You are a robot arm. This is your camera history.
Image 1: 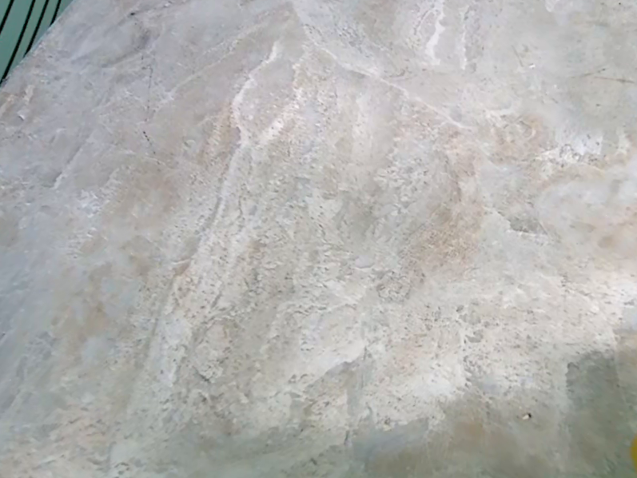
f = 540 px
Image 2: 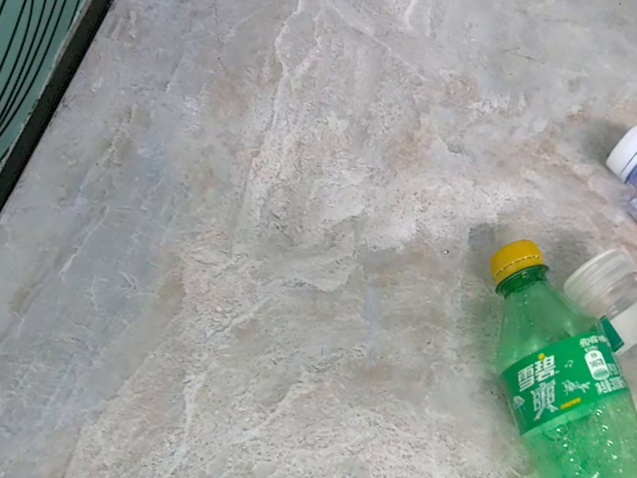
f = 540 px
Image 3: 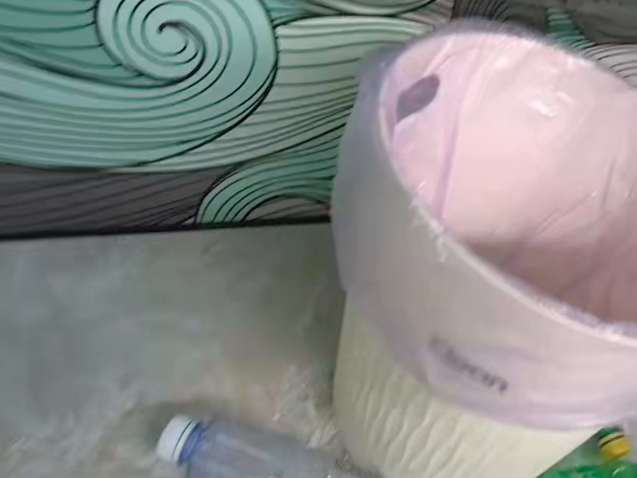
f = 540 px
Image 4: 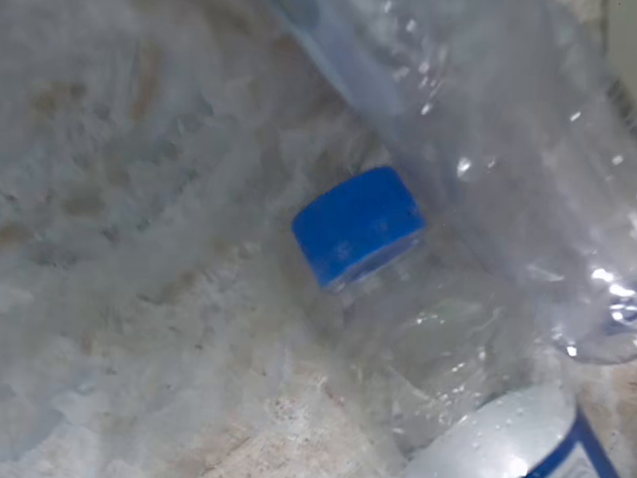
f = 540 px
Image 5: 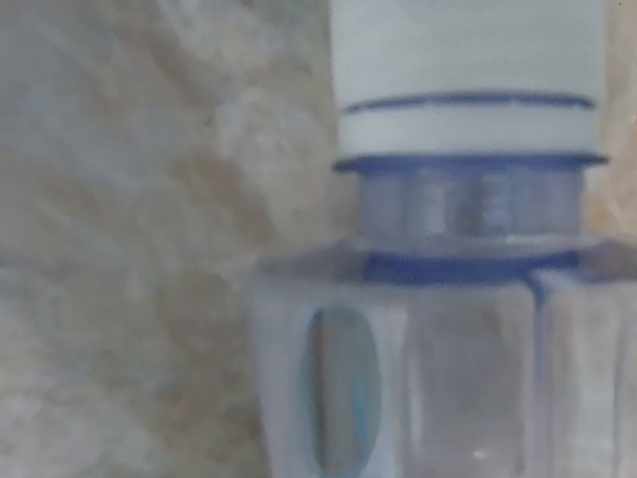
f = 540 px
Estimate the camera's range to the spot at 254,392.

93 mm

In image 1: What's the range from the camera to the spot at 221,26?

318 mm

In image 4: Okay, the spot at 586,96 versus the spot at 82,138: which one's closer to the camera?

the spot at 586,96

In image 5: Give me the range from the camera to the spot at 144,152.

89 mm

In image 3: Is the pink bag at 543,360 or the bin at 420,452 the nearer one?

the pink bag

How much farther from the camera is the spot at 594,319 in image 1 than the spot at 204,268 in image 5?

80 mm

